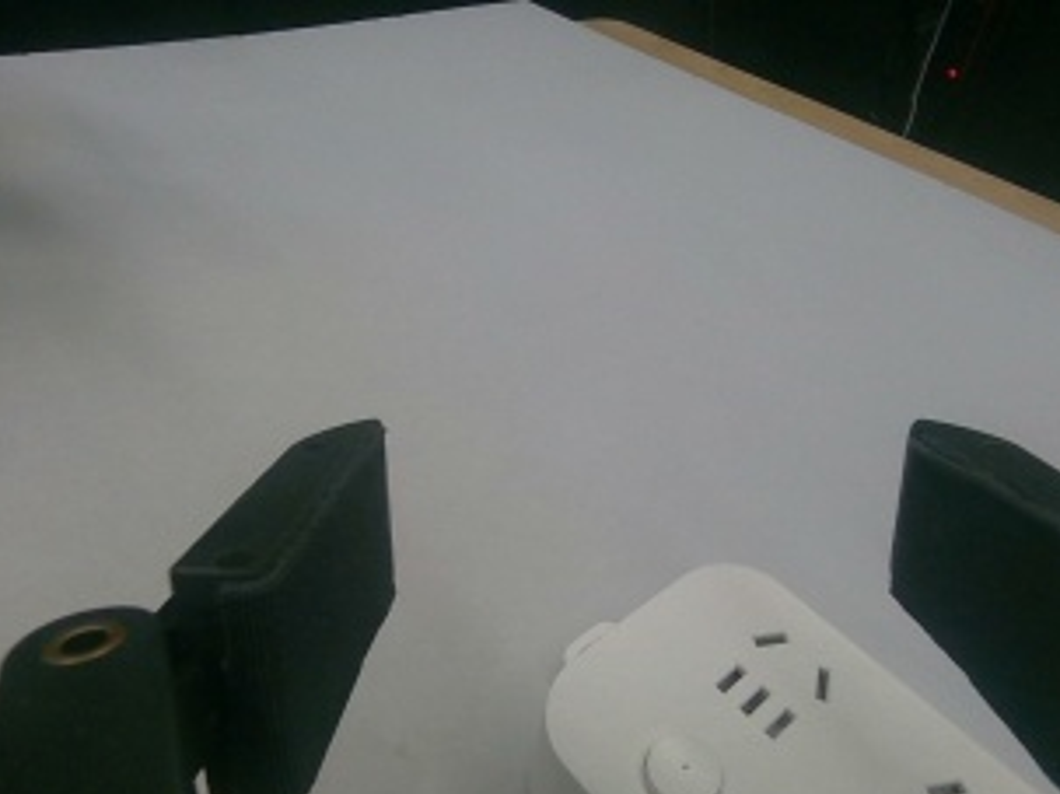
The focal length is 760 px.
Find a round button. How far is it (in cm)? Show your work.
Pixel: (680, 764)
Edge pixels: (645, 757), (717, 793)
Span in the image = √((717 − 645)² + (793 − 757)²) = 80 px
Actual span ≈ 1.4 cm
Distance = focal length × actual span ÷ span in the image = 760 × 1.4 ÷ 80 = 13.3 cm
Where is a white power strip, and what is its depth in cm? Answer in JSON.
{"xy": [732, 729], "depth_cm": 14.8}
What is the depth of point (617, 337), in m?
0.299
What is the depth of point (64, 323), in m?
0.272
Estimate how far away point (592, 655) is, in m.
0.158
